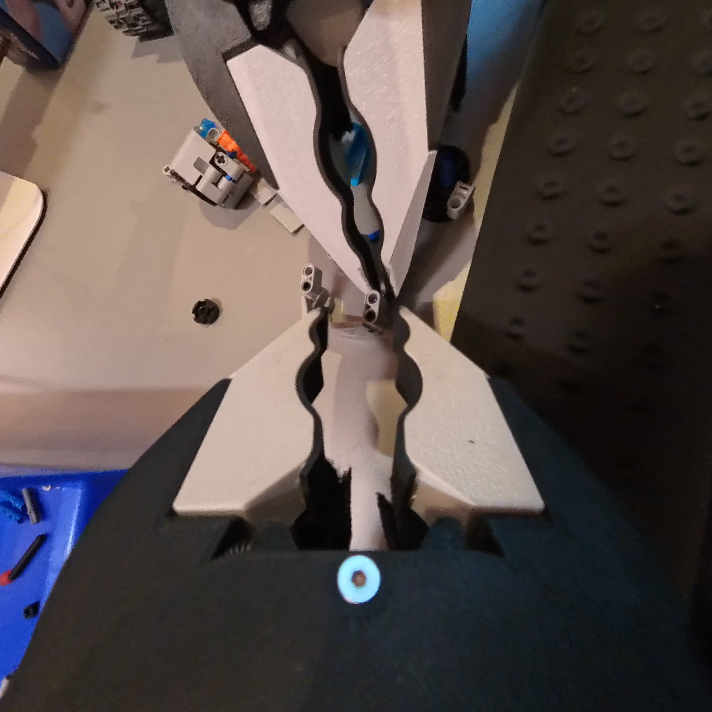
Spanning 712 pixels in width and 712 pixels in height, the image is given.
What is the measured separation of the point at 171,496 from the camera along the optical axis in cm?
6.6

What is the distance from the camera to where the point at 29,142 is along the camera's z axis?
0.299 m

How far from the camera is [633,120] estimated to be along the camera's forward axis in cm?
14.0

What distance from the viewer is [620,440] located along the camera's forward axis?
0.404ft

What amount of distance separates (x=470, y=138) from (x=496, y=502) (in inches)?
7.59

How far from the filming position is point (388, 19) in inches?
3.73

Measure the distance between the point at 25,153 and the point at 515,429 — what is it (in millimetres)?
441

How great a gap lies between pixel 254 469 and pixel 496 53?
24.9cm

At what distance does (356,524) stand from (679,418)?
0.447 feet

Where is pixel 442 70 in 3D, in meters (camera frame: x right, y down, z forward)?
(0.026, -0.087, 0.099)

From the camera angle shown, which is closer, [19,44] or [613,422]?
[613,422]

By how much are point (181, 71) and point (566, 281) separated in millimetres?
320

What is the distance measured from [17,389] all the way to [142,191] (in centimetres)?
16.7

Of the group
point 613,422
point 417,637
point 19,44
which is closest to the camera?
point 417,637

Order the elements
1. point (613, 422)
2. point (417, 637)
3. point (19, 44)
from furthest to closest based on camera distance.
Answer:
1. point (19, 44)
2. point (613, 422)
3. point (417, 637)

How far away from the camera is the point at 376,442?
0.168 metres

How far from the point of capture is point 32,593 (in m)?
0.207

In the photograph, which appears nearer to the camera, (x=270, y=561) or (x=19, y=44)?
(x=270, y=561)

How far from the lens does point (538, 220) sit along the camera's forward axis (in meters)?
0.145

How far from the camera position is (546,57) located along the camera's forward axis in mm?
158

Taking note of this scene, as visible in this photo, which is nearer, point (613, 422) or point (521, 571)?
point (521, 571)

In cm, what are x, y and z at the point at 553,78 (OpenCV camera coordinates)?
(9.4, -13.2, 15.4)

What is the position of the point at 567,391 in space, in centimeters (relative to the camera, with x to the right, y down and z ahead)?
(8.3, 1.4, 13.1)
